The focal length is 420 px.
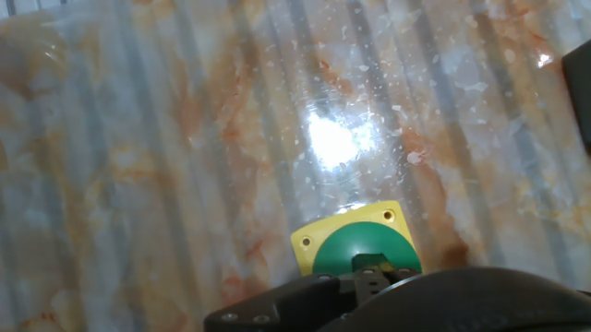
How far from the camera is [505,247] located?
0.310m

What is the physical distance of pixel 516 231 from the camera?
1.018ft

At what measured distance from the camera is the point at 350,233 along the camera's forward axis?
0.763 ft

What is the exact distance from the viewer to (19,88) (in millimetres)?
340

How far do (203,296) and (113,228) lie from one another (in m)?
0.089

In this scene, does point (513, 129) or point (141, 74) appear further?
point (141, 74)

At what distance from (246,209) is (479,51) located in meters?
0.218

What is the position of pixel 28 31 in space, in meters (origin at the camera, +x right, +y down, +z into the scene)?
(-0.225, -0.112, 0.344)

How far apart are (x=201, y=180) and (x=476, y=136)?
21.4 cm

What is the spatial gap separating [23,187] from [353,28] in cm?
29.1

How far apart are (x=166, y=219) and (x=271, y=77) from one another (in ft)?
0.455

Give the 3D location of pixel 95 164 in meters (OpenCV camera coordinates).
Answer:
(-0.163, -0.003, 0.332)

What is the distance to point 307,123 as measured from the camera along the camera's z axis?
32.6 cm

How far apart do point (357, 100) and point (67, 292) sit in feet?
0.883

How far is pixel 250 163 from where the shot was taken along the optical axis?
1.069 ft

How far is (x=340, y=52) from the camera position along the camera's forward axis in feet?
1.080

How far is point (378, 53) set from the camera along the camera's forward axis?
1.074 feet

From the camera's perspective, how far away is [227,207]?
12.75 inches

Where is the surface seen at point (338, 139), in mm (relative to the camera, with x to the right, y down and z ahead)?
(29, -22, 324)
